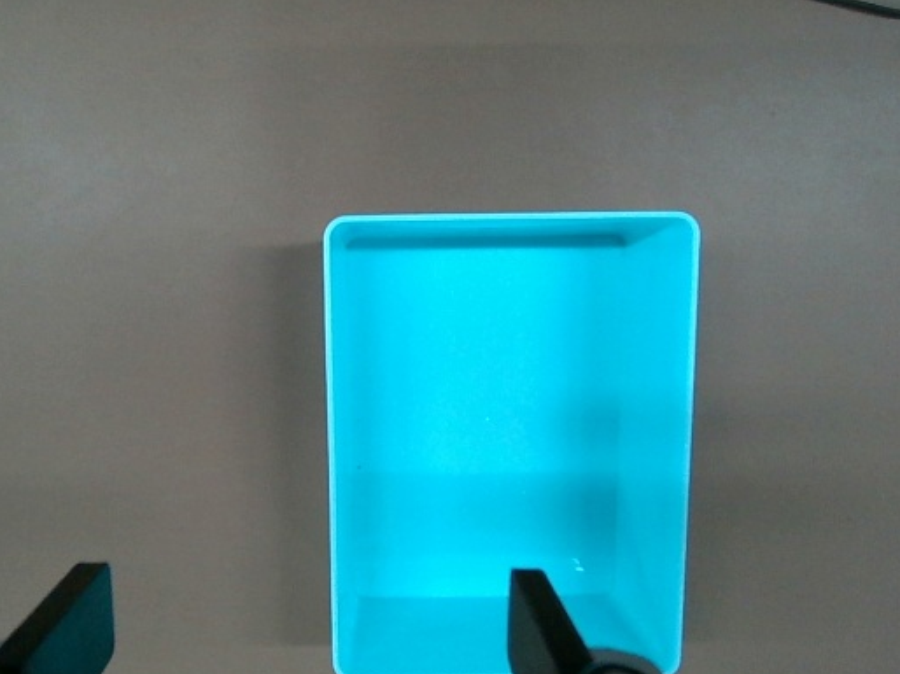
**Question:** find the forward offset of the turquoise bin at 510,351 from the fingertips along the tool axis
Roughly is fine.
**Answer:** 0.38 m more.

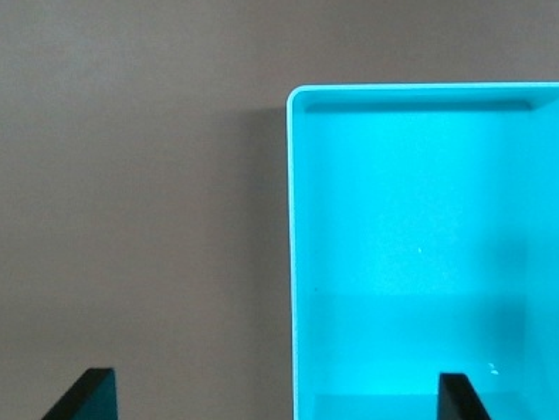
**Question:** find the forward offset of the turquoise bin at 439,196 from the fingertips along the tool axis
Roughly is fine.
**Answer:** 0.38 m more.

